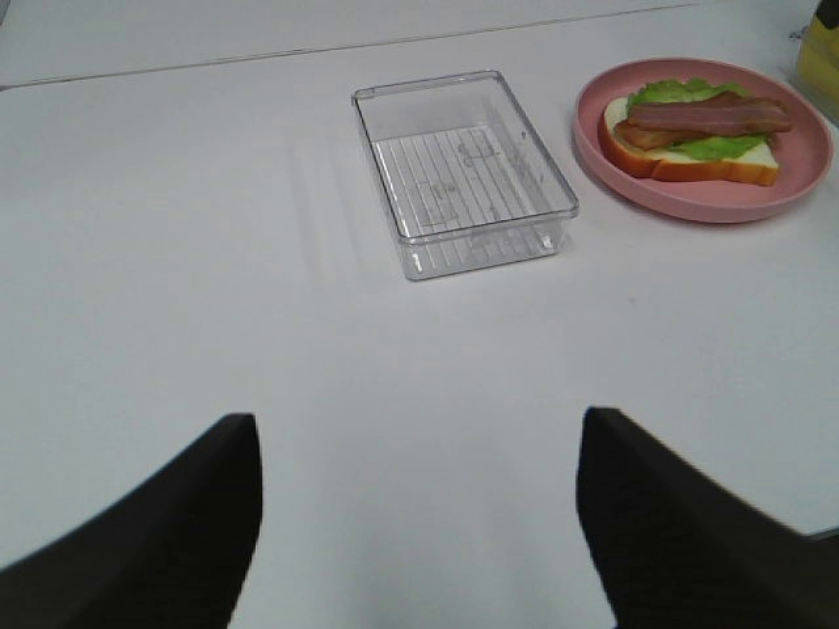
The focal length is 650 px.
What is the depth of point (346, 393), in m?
0.41
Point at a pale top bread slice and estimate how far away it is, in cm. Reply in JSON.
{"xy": [755, 167], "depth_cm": 53.1}
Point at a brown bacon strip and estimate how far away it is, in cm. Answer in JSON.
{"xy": [729, 114], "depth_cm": 54.8}
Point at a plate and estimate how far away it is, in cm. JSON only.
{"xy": [802, 151], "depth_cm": 55.3}
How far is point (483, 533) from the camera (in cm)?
35.7
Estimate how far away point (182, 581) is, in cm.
8.4
